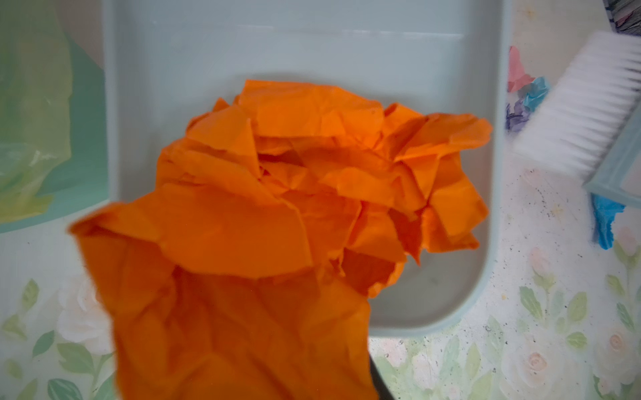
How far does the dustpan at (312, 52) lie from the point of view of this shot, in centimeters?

approx. 8.7 cm

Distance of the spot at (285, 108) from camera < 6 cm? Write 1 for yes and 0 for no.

0

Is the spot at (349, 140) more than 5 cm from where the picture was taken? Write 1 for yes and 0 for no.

1

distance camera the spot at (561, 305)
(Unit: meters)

approx. 0.349 m

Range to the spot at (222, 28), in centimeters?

approx. 8.4 cm

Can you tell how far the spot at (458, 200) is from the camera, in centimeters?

approx. 8.0 cm

